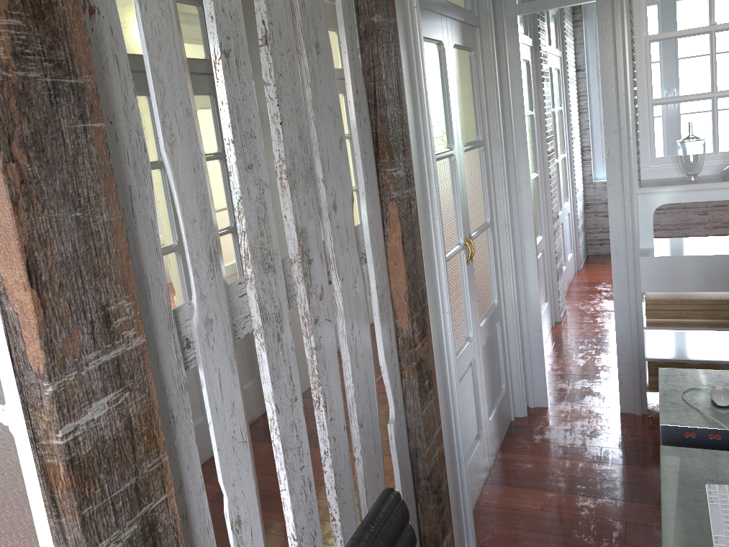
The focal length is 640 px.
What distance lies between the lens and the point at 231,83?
50.1 inches

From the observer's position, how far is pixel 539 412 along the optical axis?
359cm

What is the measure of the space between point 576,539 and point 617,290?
1.32 meters

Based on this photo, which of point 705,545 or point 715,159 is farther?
point 715,159

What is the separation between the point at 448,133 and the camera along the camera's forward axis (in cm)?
267

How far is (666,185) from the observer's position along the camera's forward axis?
3131 mm

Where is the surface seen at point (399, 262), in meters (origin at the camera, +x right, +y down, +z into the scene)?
(0.11, -0.04, 2.01)

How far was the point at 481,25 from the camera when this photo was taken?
3.11m

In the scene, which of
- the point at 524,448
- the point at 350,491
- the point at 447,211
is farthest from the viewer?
the point at 524,448

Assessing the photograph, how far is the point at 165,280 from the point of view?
3.59 ft

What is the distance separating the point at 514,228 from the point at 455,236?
2.72 feet

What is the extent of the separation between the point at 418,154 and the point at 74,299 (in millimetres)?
1460

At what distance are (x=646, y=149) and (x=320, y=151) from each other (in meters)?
2.43

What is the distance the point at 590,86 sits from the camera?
666 cm

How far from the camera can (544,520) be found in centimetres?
268

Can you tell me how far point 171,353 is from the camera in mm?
1109

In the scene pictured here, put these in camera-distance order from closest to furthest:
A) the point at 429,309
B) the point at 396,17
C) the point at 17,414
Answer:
1. the point at 17,414
2. the point at 396,17
3. the point at 429,309

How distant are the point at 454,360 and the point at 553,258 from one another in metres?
2.78

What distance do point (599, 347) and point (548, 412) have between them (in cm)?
103

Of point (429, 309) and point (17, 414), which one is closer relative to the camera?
point (17, 414)

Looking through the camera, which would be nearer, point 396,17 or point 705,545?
point 705,545

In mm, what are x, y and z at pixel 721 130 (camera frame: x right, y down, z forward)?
(1839, -736, 3251)

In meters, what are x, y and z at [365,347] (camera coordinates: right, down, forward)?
(0.00, 0.21, 1.84)
